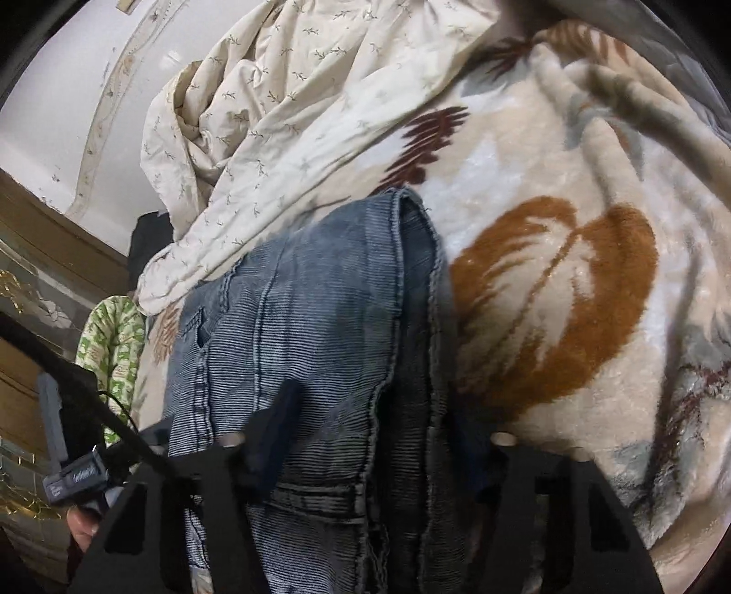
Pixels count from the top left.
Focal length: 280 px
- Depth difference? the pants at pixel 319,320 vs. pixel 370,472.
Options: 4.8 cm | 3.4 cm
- 3.4 cm
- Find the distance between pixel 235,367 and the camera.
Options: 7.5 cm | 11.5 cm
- 11.5 cm
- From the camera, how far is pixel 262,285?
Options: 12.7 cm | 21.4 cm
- 12.7 cm
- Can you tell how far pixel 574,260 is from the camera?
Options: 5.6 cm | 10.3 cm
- 10.3 cm
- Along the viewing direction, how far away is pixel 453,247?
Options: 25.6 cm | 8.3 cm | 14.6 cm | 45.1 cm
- 14.6 cm
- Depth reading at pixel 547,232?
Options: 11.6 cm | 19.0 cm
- 11.6 cm
